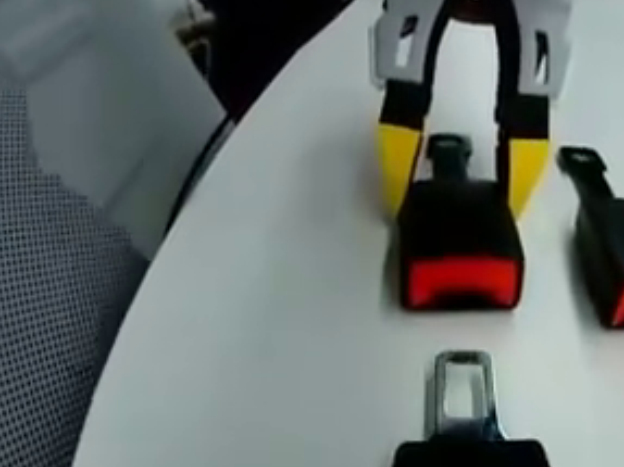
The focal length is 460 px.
Of the spot at column 246, row 318 and the spot at column 555, row 140, the one with the larger depth is the spot at column 555, row 140.
The real-world distance between the spot at column 281, row 337 and the spot at column 194, row 365 is approximately 4.2 cm.
The scene depth at the spot at column 327, row 298 is 20.9 cm.
The spot at column 327, row 298 and the spot at column 555, row 140 are 20.9 cm apart.
